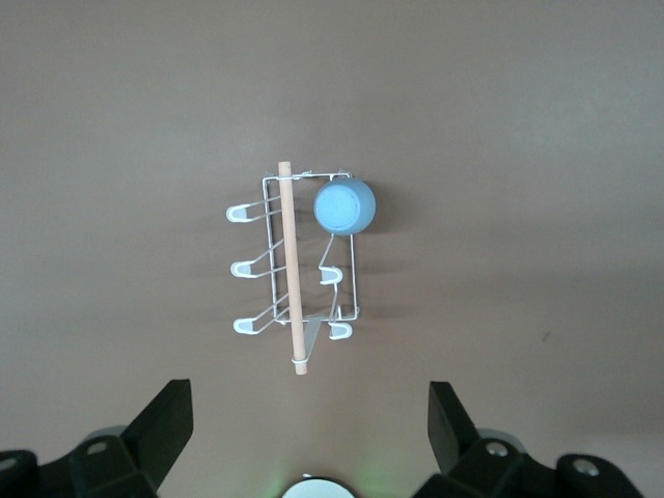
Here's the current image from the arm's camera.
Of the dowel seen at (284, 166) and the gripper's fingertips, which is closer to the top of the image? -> The dowel seen at (284, 166) is nearer the top of the image than the gripper's fingertips.
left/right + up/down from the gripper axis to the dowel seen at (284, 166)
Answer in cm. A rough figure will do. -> Move the gripper 5 centimetres left and 13 centimetres up.
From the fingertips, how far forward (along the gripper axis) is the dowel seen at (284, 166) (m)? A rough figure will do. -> About 0.29 metres, forward only.
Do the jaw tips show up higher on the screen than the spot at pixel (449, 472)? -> Yes.
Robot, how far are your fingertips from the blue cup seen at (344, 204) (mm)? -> It measures 312 millimetres.
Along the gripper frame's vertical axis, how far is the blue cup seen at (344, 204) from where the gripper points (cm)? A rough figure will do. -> Shift 9 centimetres up.
